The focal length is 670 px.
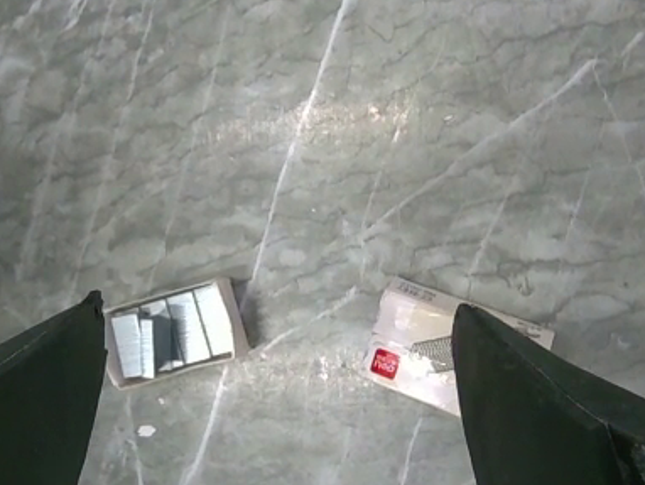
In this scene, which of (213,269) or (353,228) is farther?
(213,269)

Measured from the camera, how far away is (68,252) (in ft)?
0.911

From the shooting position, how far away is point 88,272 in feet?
0.902

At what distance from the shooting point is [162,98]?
257 millimetres

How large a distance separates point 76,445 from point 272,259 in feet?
0.412

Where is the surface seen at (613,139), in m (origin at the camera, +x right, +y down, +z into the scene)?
(0.089, -0.032, 0.206)

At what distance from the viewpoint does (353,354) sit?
0.784 ft

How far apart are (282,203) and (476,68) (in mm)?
82

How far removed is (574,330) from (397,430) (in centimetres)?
7.0

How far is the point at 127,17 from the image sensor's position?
25.9 cm

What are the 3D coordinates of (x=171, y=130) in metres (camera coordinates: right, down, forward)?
(-0.059, -0.043, 0.256)

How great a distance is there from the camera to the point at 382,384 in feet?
0.720

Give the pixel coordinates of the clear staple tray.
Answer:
(173, 332)

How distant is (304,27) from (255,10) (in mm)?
21

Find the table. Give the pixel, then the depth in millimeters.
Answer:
[456, 56], 219 millimeters

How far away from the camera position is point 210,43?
0.814 ft

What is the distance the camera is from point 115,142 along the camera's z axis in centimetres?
26.5

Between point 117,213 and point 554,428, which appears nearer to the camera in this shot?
point 554,428
